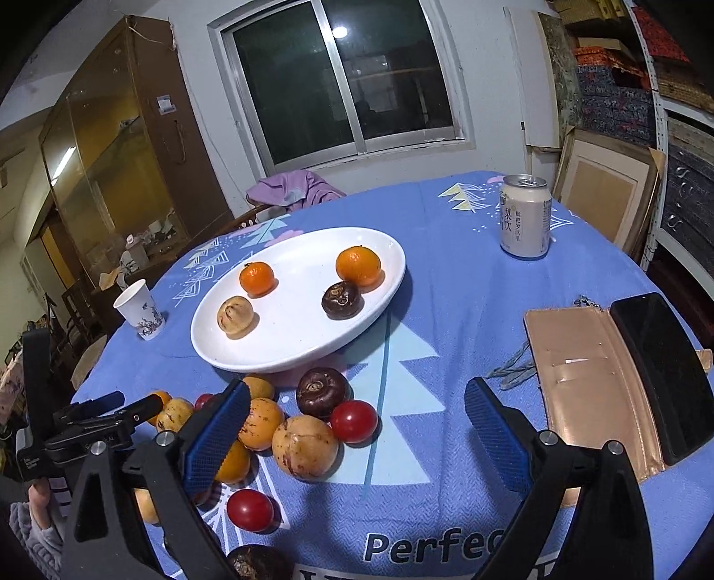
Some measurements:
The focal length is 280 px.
### Estimate the true distance between point (317, 239) and point (377, 467).
Options: 20 cm | 32 cm
32 cm

### Estimate the true distance between point (360, 241) and point (371, 273).
Options: 6 cm | 22 cm | 10 cm | 14 cm
10 cm

### Estimate the true distance between point (318, 195) and point (244, 282).
Options: 167 cm | 80 cm
80 cm

### Checking: how far is point (317, 239) from my camera right now?
Options: 69 cm | 39 cm
39 cm

### I want to know how far point (397, 150) is from the camera.
Options: 61 cm | 123 cm
123 cm

### Tell me the distance from the viewpoint to point (318, 195).
Options: 102 cm | 154 cm
102 cm

### In terms of distance from the camera, does point (244, 282) exceed point (377, 467)?
Options: Yes | No
Yes

